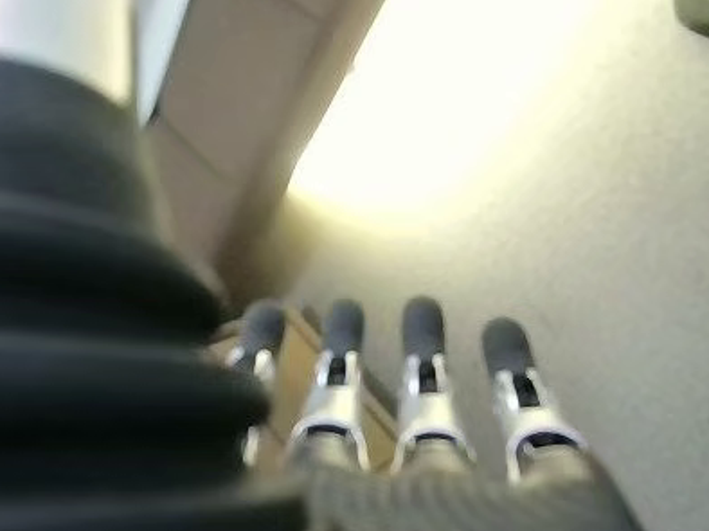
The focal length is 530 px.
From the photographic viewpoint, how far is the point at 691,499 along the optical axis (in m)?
0.608

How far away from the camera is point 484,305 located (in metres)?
0.696

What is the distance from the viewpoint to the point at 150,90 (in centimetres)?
63.1

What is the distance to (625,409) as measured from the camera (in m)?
0.630

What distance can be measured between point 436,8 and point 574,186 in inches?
10.50

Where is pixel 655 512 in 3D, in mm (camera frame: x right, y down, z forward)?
(352, 289, 631)

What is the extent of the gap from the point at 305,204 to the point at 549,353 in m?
0.395

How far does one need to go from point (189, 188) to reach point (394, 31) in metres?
0.321

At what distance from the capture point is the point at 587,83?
588mm

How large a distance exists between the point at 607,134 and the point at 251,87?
38.4cm

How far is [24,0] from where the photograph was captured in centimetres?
6.7

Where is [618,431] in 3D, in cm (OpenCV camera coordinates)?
(31.0, 19.6, 63.8)

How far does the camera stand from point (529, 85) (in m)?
0.618

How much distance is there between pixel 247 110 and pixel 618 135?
0.398 m

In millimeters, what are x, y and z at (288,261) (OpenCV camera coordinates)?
(-104, -5, 832)

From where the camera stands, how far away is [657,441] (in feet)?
2.022

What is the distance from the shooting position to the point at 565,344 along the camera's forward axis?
65.1cm

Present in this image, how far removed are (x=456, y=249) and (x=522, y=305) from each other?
0.108 metres
